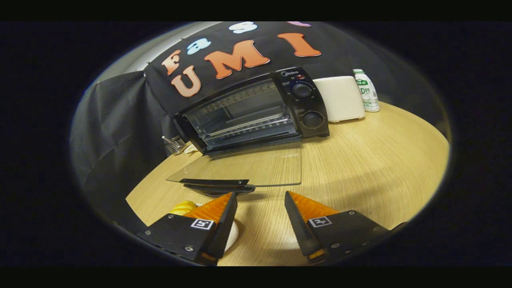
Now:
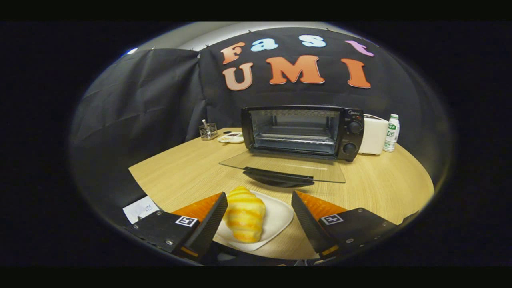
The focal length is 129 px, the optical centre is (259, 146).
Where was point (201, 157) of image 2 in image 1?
[169, 175]
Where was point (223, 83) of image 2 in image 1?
[177, 93]
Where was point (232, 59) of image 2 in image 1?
[174, 68]
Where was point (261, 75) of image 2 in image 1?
[206, 74]
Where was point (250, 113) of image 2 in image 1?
[185, 117]
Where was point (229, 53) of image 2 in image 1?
[170, 63]
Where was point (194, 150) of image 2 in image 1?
[167, 168]
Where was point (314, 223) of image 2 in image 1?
on the gripper
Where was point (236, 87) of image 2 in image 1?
[190, 93]
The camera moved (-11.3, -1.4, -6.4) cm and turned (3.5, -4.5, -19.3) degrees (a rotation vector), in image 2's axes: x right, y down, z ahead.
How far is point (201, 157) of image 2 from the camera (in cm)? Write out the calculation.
Match in image 1: (169, 175)
Lens distortion: too large to triangulate
Estimated depth ≈ 49.8 cm
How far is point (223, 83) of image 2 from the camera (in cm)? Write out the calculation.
Match in image 1: (177, 93)
Lens distortion: too large to triangulate
Estimated depth ≈ 96.2 cm
